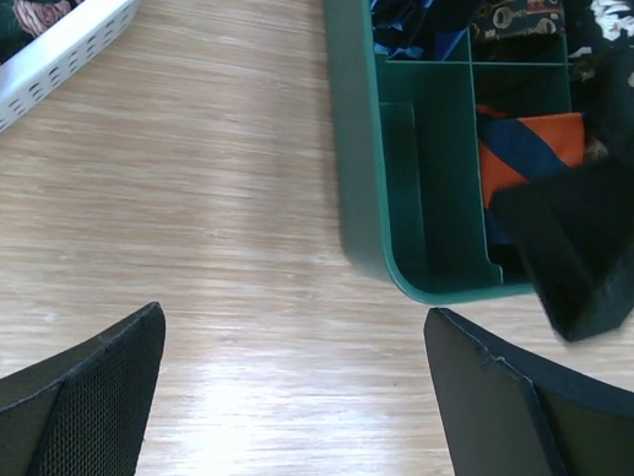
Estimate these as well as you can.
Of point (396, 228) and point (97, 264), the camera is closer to point (97, 264).
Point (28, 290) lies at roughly 25.0cm from the camera.
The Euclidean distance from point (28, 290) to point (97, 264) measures 3.7cm.
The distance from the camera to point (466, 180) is 25.6cm.
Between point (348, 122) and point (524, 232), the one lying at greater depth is point (348, 122).
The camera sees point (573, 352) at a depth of 34.1cm.
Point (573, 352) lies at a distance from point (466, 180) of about 17.4cm.
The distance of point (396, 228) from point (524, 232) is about 11.6cm.
